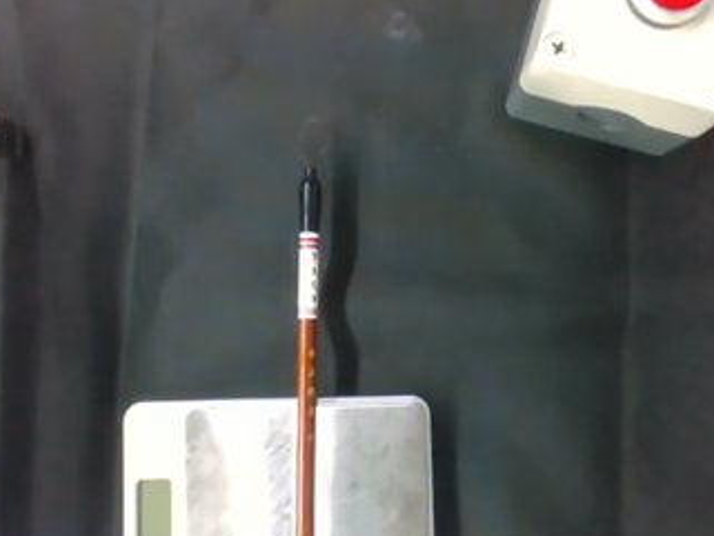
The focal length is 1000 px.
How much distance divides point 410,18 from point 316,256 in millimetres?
115

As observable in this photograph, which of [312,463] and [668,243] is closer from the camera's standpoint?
[312,463]

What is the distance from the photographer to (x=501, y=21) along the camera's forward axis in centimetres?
44.2

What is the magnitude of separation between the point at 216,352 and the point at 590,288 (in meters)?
0.163

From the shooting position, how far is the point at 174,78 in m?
0.439

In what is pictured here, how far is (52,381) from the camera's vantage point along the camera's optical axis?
0.428 m

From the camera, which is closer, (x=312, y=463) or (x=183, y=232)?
(x=312, y=463)

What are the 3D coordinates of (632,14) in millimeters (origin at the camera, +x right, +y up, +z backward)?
(97, 89, -357)

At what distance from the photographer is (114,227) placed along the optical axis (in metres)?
0.434

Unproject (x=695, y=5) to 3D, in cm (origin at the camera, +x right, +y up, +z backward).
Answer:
(11.5, 8.9, -34.4)

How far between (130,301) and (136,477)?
7.4 centimetres

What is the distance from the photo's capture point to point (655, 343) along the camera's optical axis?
1.408 feet

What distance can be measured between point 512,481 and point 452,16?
0.203m

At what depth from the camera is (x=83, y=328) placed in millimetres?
430

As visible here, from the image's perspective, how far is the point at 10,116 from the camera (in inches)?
17.24

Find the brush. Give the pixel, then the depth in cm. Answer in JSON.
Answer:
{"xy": [310, 374], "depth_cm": 40.9}

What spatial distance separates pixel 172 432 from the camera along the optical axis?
1.365ft
